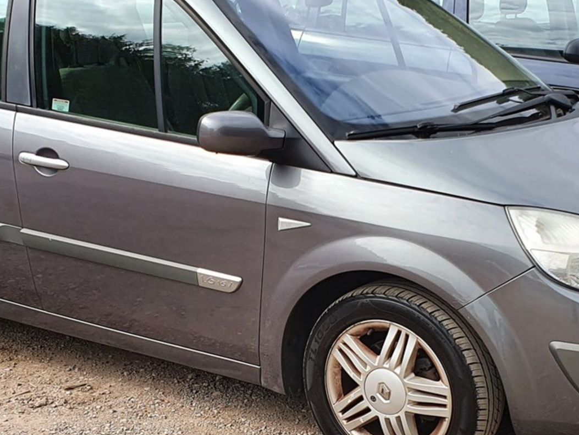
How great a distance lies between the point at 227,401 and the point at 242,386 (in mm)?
133

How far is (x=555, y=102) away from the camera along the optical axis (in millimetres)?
3667

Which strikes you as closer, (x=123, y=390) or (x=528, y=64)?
(x=123, y=390)

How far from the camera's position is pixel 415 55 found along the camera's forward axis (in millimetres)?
3599

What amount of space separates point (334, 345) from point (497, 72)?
130 cm

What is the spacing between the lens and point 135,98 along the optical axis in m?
3.43

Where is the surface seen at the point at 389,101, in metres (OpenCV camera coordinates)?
(0.33, -0.38, 3.29)

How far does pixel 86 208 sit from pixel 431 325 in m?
1.30

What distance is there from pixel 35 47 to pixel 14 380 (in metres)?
1.32

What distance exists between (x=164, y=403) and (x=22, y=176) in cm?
99

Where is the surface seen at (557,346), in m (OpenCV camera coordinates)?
(0.75, 0.36, 2.81)

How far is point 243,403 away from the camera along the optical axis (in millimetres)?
3737

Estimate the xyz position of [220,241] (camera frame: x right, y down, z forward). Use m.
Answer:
(-0.22, 0.08, 3.24)

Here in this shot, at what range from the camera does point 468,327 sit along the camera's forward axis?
9.62ft

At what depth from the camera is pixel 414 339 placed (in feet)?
9.85

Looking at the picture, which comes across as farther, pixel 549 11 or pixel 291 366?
pixel 549 11

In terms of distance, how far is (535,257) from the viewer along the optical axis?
281 cm

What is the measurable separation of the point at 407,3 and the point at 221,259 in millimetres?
1361

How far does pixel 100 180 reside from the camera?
3.43 metres

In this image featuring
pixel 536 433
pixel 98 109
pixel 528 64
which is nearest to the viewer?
pixel 536 433

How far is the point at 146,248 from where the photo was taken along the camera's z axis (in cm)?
339

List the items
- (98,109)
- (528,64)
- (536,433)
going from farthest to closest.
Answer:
(528,64) > (98,109) > (536,433)

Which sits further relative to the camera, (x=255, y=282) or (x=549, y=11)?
(x=549, y=11)
